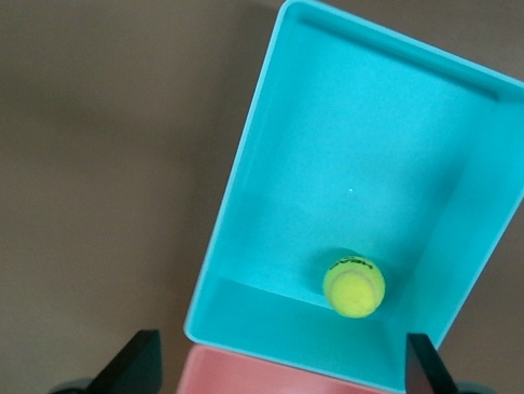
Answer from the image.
For a straight-on approach to the blue bin at <391, 151>, shift the end effector 3.8 in right and 2.7 in up.
In this image, the yellow-green tennis ball at <353, 283> sits on the gripper's right.
Counting only the direction the gripper points, the yellow-green tennis ball at <353, 283> is ahead of the jaw tips by 10.4 in.
The blue bin at <391, 151> lies ahead of the gripper tips, along the gripper axis, by 11.2 in.
